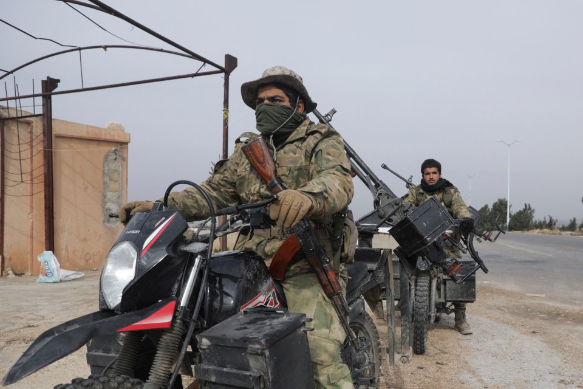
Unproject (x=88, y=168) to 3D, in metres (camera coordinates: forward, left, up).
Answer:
(11.13, 4.87, 0.62)

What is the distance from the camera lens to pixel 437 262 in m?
5.42

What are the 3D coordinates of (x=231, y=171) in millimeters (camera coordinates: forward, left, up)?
(2951, 380, 145)

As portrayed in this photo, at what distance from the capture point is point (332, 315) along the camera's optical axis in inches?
98.6

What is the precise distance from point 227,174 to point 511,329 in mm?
4901

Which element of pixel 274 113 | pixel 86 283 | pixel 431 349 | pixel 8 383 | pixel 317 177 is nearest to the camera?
pixel 8 383

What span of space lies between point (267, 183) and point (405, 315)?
2.59 m

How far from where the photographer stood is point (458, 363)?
188 inches

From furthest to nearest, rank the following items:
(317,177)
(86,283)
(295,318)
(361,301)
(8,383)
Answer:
(86,283), (361,301), (317,177), (295,318), (8,383)

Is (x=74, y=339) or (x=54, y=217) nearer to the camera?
(x=74, y=339)

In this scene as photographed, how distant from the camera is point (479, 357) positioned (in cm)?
495

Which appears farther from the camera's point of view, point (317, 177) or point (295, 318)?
point (317, 177)

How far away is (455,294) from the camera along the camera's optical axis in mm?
5844

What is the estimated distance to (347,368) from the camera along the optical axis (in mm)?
2395

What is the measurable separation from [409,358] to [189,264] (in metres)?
2.83

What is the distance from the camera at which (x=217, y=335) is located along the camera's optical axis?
1.65m

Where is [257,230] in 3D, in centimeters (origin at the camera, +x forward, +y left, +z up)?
(269, 20, -21)

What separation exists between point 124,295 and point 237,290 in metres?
0.53

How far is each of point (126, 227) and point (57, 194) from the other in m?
9.88

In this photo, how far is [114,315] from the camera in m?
1.71

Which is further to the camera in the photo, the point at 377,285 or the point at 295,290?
the point at 377,285

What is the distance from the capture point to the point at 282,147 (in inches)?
107

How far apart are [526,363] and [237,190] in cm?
365
